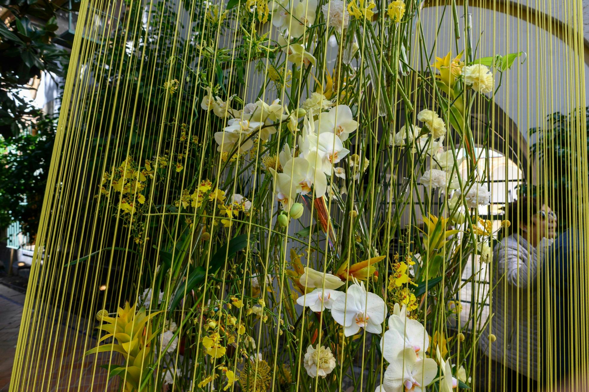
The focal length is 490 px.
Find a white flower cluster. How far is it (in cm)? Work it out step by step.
Position in the image: (314, 155)
Endpoints: (281, 205), (347, 107)
Apparent size = sqrt((347 - 281)^2 + (205 - 107)^2) = 118 px
Actual size: about 21.1 cm
Distance from the camera = focal length * actual size / apparent size = 490 * 21.1 / 118 = 87.6 cm
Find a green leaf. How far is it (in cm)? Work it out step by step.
Position in the image: (212, 267)
Endpoints: (168, 307), (255, 234)
Apparent size = sqrt((255 - 168)^2 + (307 - 234)^2) = 114 px
Actual size: about 22.7 cm
Distance from the camera = focal length * actual size / apparent size = 490 * 22.7 / 114 = 97.6 cm
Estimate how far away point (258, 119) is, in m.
0.97
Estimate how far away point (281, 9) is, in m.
1.09
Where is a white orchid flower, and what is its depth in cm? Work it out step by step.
Position in the image: (358, 310)
Endpoints: (333, 302), (384, 318)
Apparent size = sqrt((384 - 333)^2 + (318 - 302)^2) = 53 px
Actual size: about 9.3 cm
Distance from the camera = focal length * actual size / apparent size = 490 * 9.3 / 53 = 86.0 cm
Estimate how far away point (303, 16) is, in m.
1.06
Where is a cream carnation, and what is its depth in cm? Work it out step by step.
Position in the image: (477, 196)
Endpoints: (464, 199), (490, 192)
Apparent size = sqrt((490 - 464)^2 + (199 - 192)^2) = 27 px
Actual size: about 5.3 cm
Distance from the camera = focal length * actual size / apparent size = 490 * 5.3 / 27 = 96.2 cm
